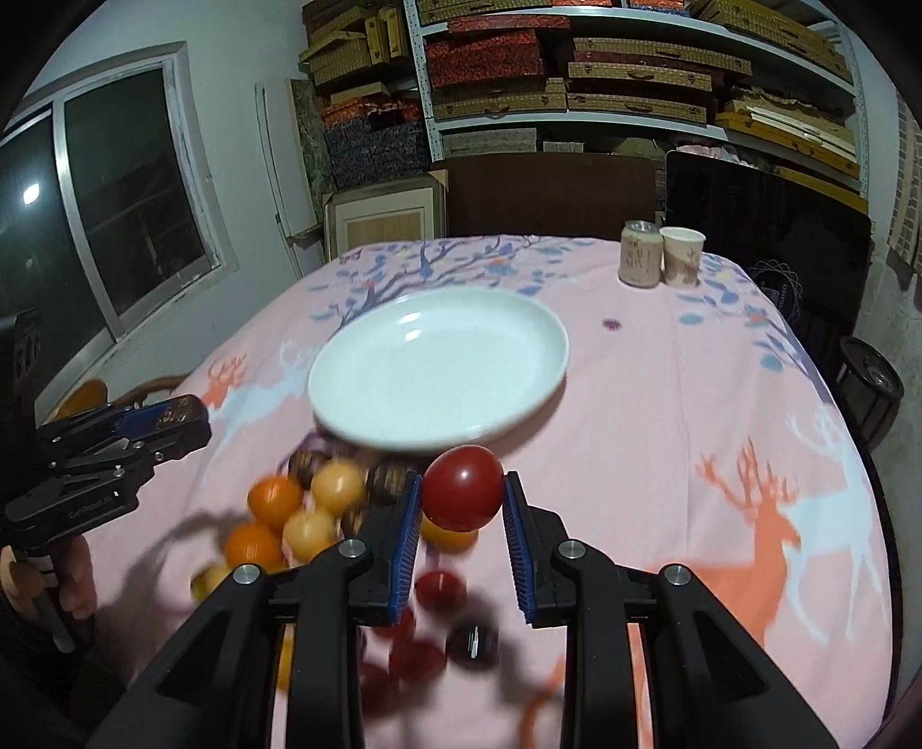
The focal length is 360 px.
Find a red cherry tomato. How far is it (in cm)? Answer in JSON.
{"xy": [462, 487], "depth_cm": 11.5}
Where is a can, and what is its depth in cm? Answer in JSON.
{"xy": [641, 240], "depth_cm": 42.0}
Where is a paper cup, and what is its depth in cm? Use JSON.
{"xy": [683, 245], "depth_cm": 40.4}
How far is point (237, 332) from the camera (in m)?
0.52
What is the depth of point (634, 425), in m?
0.27
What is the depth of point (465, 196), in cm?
129.4
